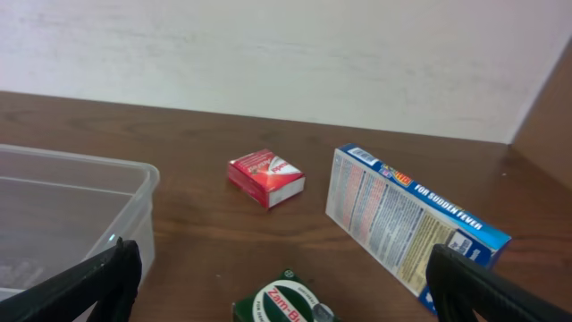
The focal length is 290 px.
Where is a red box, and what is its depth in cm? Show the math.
Location: (263, 174)
Opposite edges: (241, 157), (292, 196)
Size in pixels = sqrt((292 - 241)^2 + (196 - 157)^2) = 64 px
True size ≈ 8.7 cm
Depth = focal length * true size / size in pixels = 290 * 8.7 / 64 = 39.4 cm
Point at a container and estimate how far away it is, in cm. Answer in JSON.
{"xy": [76, 204], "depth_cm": 27.8}
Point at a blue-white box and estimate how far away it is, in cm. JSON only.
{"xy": [398, 218], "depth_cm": 27.7}
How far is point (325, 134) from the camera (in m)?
0.581
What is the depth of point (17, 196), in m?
0.275
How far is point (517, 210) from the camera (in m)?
0.431
